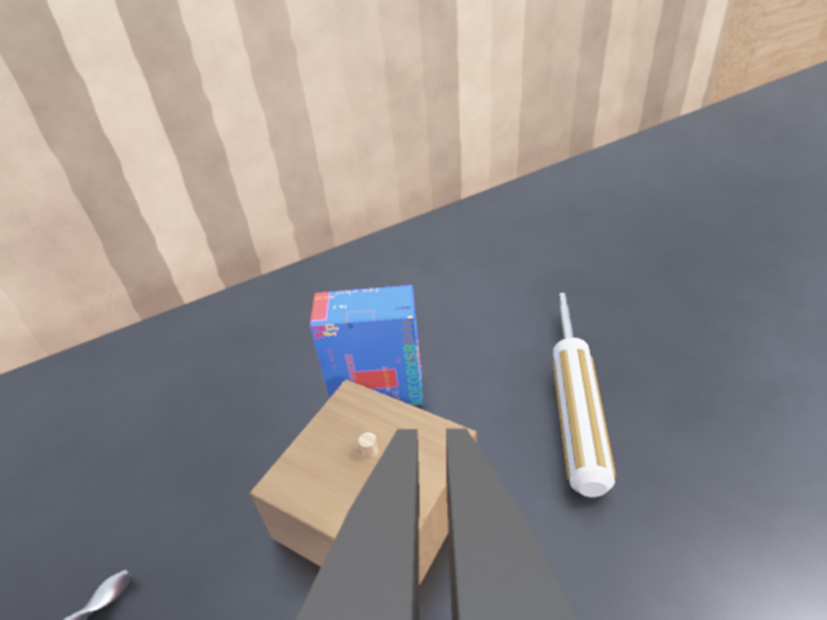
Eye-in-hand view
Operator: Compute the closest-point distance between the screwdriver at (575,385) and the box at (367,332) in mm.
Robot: 62
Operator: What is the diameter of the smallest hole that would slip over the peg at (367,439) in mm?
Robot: 6
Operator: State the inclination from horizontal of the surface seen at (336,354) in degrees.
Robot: 90
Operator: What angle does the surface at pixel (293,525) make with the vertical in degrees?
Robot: 1
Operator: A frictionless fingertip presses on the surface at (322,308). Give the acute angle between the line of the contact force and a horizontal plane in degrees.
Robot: 90
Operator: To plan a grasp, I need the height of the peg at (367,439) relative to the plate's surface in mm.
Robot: 7
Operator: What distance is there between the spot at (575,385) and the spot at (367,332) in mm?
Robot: 95
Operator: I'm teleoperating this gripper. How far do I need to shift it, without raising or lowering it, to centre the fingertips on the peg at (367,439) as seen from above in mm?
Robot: 55
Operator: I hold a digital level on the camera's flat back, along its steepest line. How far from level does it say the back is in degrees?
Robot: 49
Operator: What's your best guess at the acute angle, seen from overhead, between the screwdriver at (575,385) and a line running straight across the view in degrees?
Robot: 85
